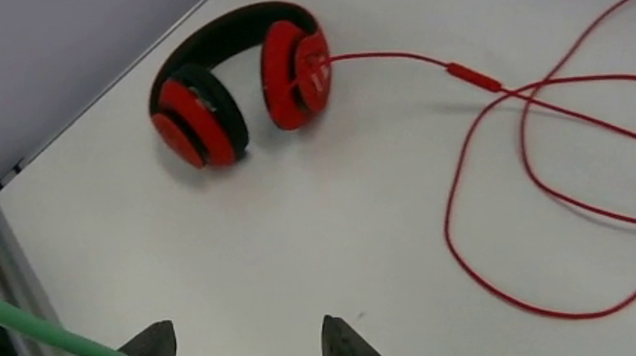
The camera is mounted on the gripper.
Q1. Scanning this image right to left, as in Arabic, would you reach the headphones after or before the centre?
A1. after

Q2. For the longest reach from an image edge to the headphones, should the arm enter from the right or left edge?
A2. right

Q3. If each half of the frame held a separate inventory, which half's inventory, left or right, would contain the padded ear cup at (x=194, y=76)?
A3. left

